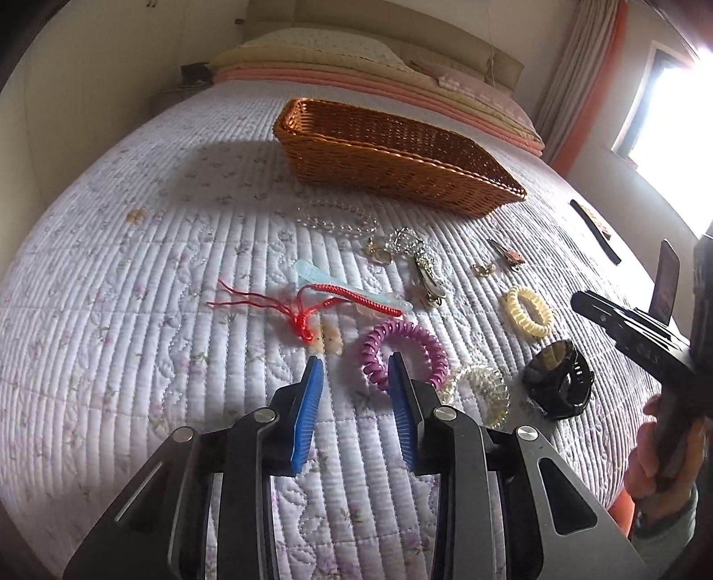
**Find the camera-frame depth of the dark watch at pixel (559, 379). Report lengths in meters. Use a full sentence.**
The dark watch at pixel (559, 379) lies at roughly 0.141 meters from the camera.

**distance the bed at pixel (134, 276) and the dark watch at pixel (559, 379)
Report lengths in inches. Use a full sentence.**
The distance separating the bed at pixel (134, 276) and the dark watch at pixel (559, 379) is roughly 11.8 inches.

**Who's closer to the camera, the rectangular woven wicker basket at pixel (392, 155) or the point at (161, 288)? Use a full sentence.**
Out of the rectangular woven wicker basket at pixel (392, 155) and the point at (161, 288), closest to the camera is the point at (161, 288).

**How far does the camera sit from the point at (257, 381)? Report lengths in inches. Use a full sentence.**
In this image, the depth of the point at (257, 381) is roughly 5.1 inches.

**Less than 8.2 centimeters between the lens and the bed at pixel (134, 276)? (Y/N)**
N

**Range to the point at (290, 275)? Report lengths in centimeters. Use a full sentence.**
From the viewpoint of this photo, the point at (290, 275) is 18.0 centimeters away.

